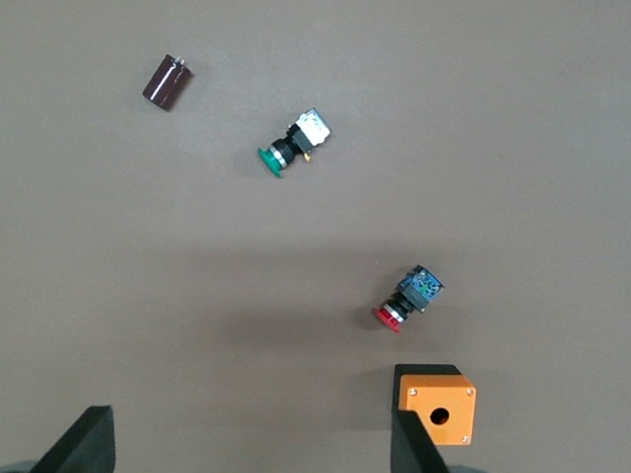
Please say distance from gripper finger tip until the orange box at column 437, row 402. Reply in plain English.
About 41.8 cm from the orange box.

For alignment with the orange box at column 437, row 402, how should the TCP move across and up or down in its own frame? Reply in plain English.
Move the gripper 18.0 cm to the right and 15.4 cm down.

